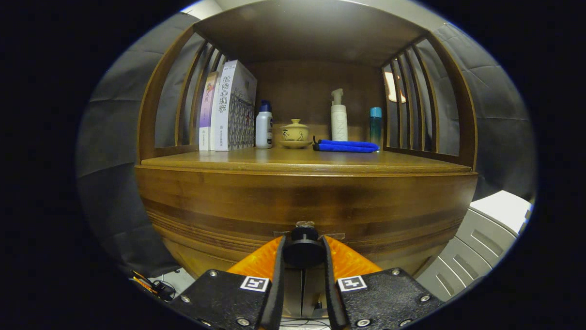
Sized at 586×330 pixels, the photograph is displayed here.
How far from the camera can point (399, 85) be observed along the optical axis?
324 mm

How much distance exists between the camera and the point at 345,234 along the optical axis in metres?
0.145

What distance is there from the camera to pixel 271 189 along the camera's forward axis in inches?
5.70

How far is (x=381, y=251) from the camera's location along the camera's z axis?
0.144 m

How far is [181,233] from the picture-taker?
6.32 inches

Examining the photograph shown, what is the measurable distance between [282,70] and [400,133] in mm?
443

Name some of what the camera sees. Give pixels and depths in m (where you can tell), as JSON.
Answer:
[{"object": "white bottle", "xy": [264, 126], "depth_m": 0.367}, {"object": "bench", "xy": [304, 160]}, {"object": "lidded cup", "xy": [295, 133], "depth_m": 0.368}]

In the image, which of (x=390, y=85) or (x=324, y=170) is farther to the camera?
(x=390, y=85)

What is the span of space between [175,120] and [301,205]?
0.316m

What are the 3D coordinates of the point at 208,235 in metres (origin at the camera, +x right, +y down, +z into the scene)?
(-0.105, 0.096, 0.156)

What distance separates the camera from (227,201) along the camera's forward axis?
0.149 meters

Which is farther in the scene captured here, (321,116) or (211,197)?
(321,116)

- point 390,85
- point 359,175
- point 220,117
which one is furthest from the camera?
point 390,85

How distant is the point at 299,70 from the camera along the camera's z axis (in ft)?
1.477

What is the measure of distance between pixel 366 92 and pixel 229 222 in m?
0.562

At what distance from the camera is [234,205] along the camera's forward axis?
0.149 meters

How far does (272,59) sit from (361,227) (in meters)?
0.602

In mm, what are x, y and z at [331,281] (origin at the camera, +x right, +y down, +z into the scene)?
(20, 74, 63)
